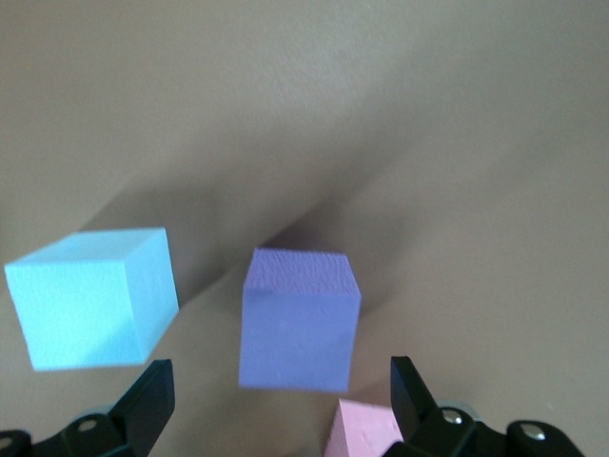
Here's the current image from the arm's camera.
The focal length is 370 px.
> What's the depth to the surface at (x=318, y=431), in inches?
around 11.1 in
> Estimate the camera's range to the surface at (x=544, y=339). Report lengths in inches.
around 10.4 in
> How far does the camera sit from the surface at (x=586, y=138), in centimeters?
around 22.7 cm
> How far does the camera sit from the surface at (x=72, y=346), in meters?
around 0.191 m
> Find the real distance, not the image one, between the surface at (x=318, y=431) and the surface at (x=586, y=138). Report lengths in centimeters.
around 27.4 cm
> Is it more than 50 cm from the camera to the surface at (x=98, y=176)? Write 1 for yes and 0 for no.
0
